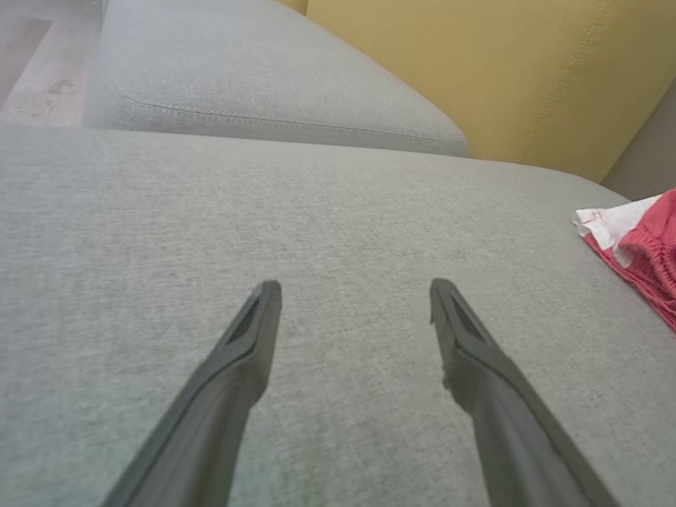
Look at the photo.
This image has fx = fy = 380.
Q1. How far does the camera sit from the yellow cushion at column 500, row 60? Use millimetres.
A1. It's 642 mm away.

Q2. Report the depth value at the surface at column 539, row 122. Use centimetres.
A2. That's 61.1 cm.

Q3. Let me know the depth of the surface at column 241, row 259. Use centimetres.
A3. About 16.6 cm.

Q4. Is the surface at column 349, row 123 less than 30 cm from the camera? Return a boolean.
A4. False

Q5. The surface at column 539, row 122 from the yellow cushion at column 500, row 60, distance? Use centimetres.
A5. My estimate is 13.2 cm.

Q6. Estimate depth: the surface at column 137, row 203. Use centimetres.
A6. 18.3 cm or so.

